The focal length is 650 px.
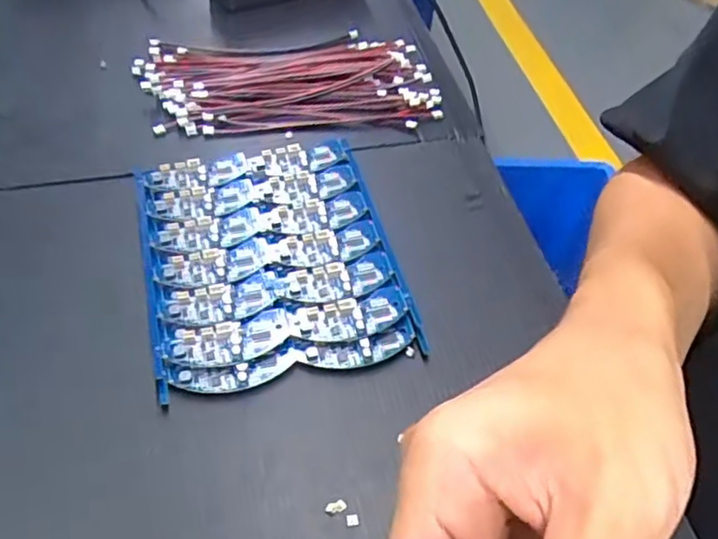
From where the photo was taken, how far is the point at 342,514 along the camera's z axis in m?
0.291

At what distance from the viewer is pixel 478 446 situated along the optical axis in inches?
6.28

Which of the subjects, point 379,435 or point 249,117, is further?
point 249,117

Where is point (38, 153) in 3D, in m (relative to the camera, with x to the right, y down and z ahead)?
(-0.213, -0.077, 0.429)

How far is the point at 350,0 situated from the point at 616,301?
484 mm

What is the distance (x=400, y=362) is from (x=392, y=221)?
98mm

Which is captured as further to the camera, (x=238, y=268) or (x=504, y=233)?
(x=504, y=233)

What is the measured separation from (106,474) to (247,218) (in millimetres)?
163

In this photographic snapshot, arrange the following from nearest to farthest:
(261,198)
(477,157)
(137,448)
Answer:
(137,448) < (261,198) < (477,157)

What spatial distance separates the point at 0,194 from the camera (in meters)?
0.403

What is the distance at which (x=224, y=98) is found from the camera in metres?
0.462

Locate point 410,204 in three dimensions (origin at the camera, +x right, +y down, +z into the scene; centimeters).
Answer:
(3.3, -4.2, 42.4)

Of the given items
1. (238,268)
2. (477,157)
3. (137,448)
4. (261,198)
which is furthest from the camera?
(477,157)

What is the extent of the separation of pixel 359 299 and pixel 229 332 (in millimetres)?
73

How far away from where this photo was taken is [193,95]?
0.457 metres

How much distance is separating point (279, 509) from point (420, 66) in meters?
0.345

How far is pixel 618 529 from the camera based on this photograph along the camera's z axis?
5.90 inches

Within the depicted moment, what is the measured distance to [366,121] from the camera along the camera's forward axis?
472 mm

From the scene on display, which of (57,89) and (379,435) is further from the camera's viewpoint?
(57,89)

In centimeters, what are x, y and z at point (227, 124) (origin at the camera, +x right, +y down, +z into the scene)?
(-9.3, -10.2, 45.8)

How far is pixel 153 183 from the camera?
1.323 ft

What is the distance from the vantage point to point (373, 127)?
469 millimetres

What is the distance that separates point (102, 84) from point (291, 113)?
0.480 feet
